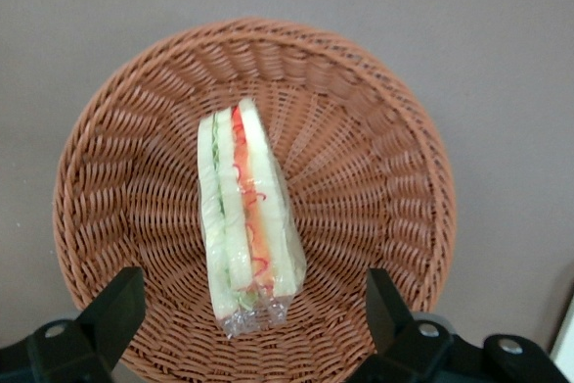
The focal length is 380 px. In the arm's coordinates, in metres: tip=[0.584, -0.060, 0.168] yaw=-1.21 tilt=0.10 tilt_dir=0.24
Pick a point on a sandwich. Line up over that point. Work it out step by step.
Sandwich: at (245, 217)
Where the gripper would land: (263, 238)
Error right in the image: about -0.010 m
Error up in the image: about 0.009 m
Image right, in the arm's axes = (cos(yaw), sin(yaw)) = (cos(-1.21), sin(-1.21)) = (0.353, -0.936)
Image up, in the arm's axes = (-sin(yaw), cos(yaw)) = (0.936, 0.353)
Move = error right * image right + error up * image up = -0.010 * (0.353, -0.936) + 0.009 * (0.936, 0.353) = (0.005, 0.013) m
Target = tip + move = (0.584, -0.060) + (0.005, 0.013) = (0.589, -0.047) m
Distance to move = sqrt(0.005^2 + 0.013^2) = 0.014 m
Lined up already (within 0.02 m)? 0.014 < 0.02, so yes
